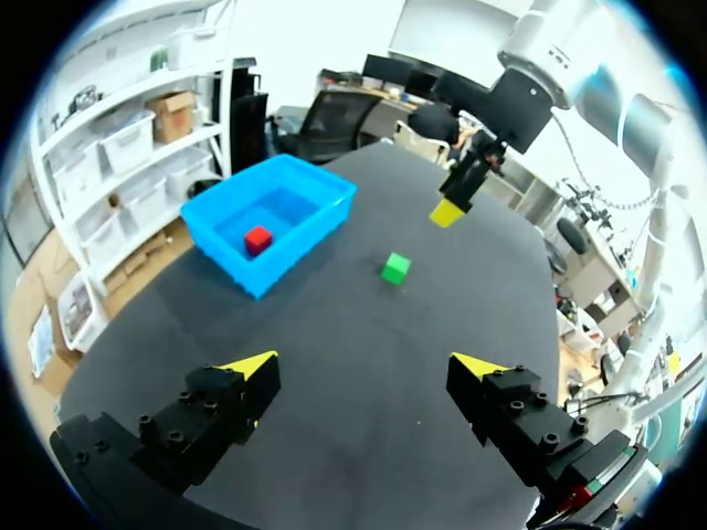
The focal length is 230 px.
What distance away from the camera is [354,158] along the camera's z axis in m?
0.601

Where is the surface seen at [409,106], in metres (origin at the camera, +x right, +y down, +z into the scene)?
(0.487, -1.746, 2.005)

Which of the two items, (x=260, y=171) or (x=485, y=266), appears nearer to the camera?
(x=260, y=171)

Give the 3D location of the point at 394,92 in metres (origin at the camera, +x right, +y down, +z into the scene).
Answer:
(0.363, -2.063, 2.105)

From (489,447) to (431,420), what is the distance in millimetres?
107

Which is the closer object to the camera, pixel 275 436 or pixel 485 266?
pixel 275 436

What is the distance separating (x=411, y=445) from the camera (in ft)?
0.665

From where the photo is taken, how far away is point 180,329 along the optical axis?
0.213 m

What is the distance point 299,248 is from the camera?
0.309m

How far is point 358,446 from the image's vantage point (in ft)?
0.627

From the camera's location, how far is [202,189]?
1.098m

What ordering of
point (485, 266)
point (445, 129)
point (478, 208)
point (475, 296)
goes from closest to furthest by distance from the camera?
1. point (475, 296)
2. point (485, 266)
3. point (478, 208)
4. point (445, 129)

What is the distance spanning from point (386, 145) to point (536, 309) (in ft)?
2.275

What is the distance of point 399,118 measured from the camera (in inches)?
99.76

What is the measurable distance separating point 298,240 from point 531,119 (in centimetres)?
29.9

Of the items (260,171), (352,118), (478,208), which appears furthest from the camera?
(352,118)

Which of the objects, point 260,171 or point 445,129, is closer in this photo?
point 260,171

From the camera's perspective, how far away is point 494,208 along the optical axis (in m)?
0.654

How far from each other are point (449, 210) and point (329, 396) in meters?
0.227

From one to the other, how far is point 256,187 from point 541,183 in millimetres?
2913

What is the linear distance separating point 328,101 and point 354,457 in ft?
4.332

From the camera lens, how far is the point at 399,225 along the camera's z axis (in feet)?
1.455

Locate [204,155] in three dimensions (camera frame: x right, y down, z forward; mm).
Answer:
(-995, -724, 1081)
